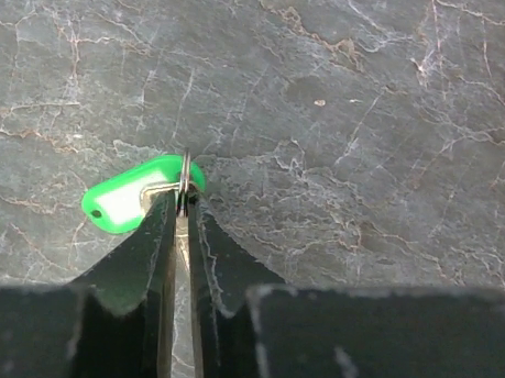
[INFO] range to the green tag @ 112,208: 17 centimeters
